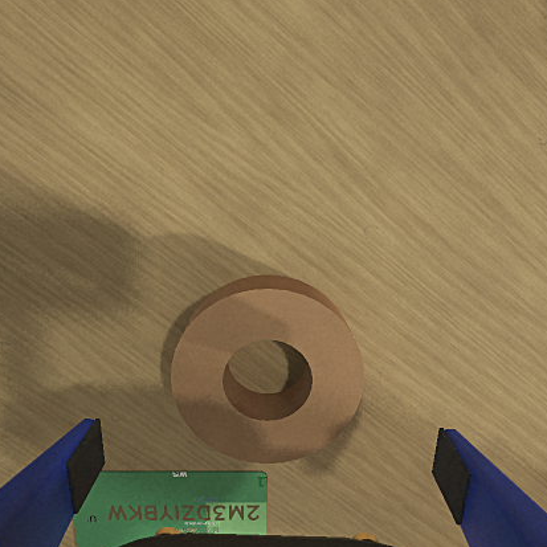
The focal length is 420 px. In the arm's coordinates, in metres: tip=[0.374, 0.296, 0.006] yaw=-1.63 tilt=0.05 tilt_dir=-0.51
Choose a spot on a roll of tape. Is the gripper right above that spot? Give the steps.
Roll of tape: at (266, 415)
Spot straight below the gripper: (268, 374)
Error right in the image ~ -0.001 m
Error up in the image ~ -0.008 m
Image right, in the arm's axes = (cos(yaw), sin(yaw)) = (cos(-1.63), sin(-1.63)) = (-0.059, -0.998)
Image up, in the arm's axes = (-sin(yaw), cos(yaw)) = (0.998, -0.059)
Move = error right * image right + error up * image up = -0.001 * (-0.059, -0.998) + (-0.008) * (0.998, -0.059) = (-0.008, 0.001) m
Goal = tip + move = (0.374, 0.296) + (-0.008, 0.001) = (0.366, 0.297) m
Length of the move = sqrt((-0.008)**2 + 0.001**2) = 0.008 m
Lined up (within 0.02 m)? 0.008 < 0.02, so yes
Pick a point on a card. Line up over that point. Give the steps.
Card: at (168, 503)
Spot straight below the gripper: (268, 374)
Error right in the image ~ -0.042 m
Error up in the image ~ -0.063 m
Image right, in the arm's axes = (cos(yaw), sin(yaw)) = (cos(-1.63), sin(-1.63)) = (-0.059, -0.998)
Image up, in the arm's axes = (-sin(yaw), cos(yaw)) = (0.998, -0.059)
Move = error right * image right + error up * image up = -0.042 * (-0.059, -0.998) + (-0.063) * (0.998, -0.059) = (-0.060, 0.046) m
Goal = tip + move = (0.374, 0.296) + (-0.060, 0.046) = (0.314, 0.342) m
Length of the move = sqrt((-0.060)**2 + 0.046**2) = 0.076 m
Already lined up (within 0.02 m)? 0.076 >= 0.02, so no
